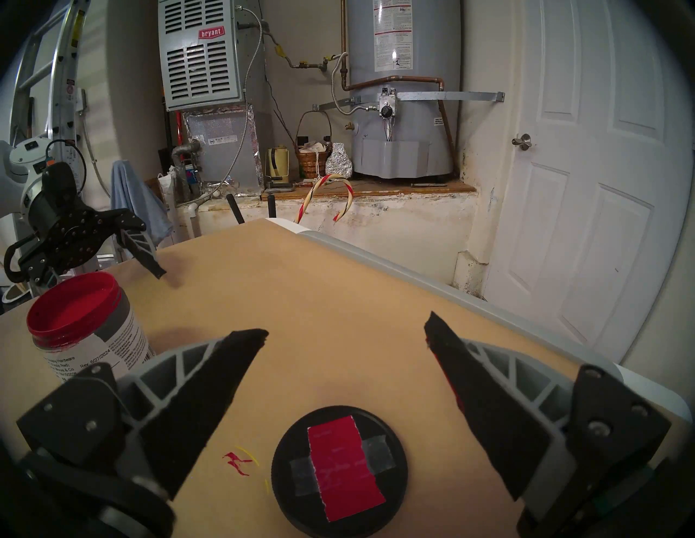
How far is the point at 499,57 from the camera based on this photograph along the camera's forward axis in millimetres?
1018

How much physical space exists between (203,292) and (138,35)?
5.562 ft

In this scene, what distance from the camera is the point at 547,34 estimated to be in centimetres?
73.3

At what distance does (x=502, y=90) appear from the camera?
1.061 metres

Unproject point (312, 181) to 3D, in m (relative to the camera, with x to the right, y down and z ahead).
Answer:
(-0.173, -0.455, 1.460)

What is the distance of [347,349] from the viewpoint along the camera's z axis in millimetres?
211

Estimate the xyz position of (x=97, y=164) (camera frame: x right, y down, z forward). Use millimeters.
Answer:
(-1212, -482, 1075)

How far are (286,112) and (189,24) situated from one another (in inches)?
32.59

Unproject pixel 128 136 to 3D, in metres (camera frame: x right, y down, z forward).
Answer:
(-1.076, -0.629, 1.126)

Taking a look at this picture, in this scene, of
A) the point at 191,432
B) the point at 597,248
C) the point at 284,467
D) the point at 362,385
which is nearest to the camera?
the point at 191,432

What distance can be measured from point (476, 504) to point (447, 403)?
6.4 centimetres

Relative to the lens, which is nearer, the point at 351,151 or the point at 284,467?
the point at 284,467

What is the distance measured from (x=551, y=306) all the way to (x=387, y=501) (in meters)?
1.163

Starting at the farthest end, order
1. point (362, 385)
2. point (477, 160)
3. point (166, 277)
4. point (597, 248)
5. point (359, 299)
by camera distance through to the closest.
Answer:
1. point (477, 160)
2. point (597, 248)
3. point (166, 277)
4. point (359, 299)
5. point (362, 385)

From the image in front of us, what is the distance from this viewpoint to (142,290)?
284 mm

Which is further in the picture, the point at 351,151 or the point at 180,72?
the point at 351,151

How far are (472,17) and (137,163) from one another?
1.916m

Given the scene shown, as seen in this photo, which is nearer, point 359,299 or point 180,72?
point 359,299

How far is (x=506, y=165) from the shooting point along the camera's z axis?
114.9 cm

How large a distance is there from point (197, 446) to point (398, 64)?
1518mm

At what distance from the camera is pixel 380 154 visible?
1.351 metres

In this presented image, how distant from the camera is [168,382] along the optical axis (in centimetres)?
6.6

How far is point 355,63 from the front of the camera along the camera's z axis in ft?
4.207
